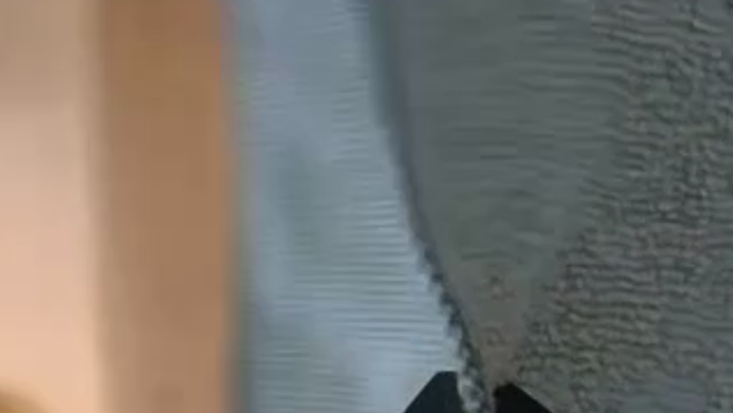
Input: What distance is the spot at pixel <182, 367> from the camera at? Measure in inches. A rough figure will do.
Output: about 7 in
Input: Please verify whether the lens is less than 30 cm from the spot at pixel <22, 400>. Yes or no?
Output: yes
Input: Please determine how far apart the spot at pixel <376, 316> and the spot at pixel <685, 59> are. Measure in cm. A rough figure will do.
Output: about 8 cm
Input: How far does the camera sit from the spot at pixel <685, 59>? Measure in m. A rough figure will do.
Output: about 0.13 m
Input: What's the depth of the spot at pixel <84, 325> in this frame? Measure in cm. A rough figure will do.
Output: about 19 cm
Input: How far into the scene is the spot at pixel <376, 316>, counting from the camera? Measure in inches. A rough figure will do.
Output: about 6 in
